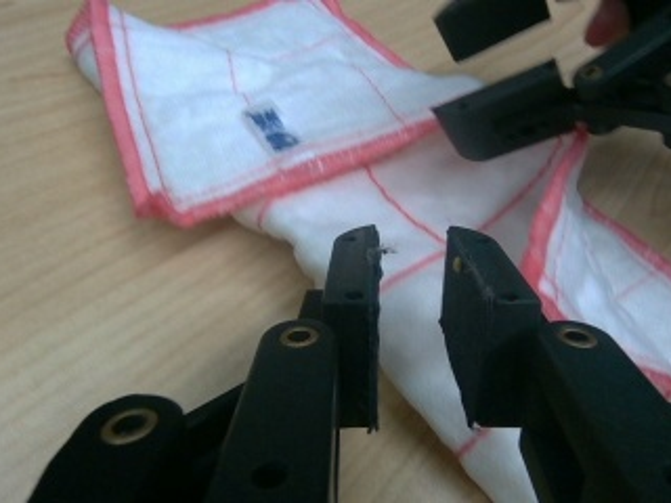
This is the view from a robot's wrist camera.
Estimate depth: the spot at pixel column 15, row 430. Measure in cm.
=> It's about 12 cm away.
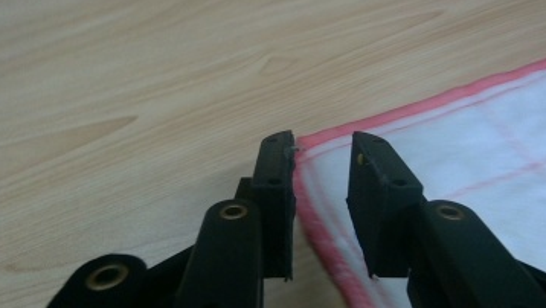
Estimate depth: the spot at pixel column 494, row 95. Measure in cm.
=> It's about 15 cm away.
